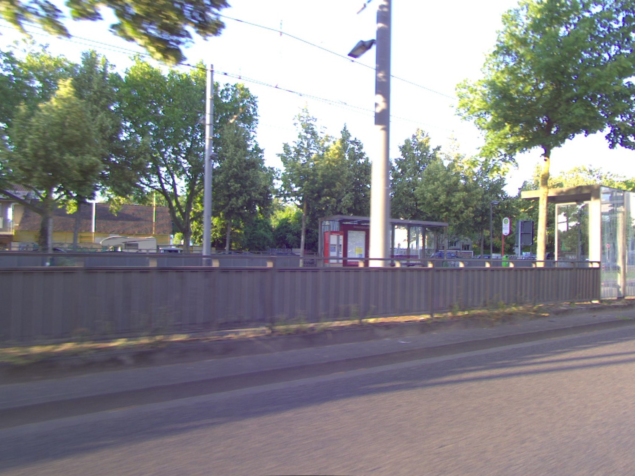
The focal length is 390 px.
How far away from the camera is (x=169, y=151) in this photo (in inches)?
1341

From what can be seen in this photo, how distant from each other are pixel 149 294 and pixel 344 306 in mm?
2627

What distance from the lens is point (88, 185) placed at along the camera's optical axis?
47.4ft

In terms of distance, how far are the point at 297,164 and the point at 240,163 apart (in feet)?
37.2

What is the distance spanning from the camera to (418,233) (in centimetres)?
2360

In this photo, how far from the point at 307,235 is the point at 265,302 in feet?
168

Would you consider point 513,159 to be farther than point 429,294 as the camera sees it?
Yes

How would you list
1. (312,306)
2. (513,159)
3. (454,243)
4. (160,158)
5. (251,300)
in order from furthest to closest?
(454,243), (160,158), (513,159), (312,306), (251,300)

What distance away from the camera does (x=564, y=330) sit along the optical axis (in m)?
7.15

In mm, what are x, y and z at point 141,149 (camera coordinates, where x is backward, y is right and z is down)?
(-24026, -10894, -5244)

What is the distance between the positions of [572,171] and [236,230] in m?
47.4

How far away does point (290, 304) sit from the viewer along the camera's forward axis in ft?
16.5

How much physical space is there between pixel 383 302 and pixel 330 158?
510 inches

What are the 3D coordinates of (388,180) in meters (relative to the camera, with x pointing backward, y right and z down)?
(-6.55, 1.18, -0.92)

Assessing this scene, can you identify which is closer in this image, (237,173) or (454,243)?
(237,173)

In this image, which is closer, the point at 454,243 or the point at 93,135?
the point at 93,135

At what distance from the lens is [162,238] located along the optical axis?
4679cm

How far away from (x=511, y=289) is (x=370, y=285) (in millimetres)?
3478

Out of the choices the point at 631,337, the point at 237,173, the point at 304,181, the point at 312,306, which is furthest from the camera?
the point at 237,173

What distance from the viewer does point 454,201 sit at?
73.5 ft

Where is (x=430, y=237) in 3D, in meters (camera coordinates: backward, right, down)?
(-68.87, 19.78, -0.18)

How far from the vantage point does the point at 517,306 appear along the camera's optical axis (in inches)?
303

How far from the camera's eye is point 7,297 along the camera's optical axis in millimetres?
3577
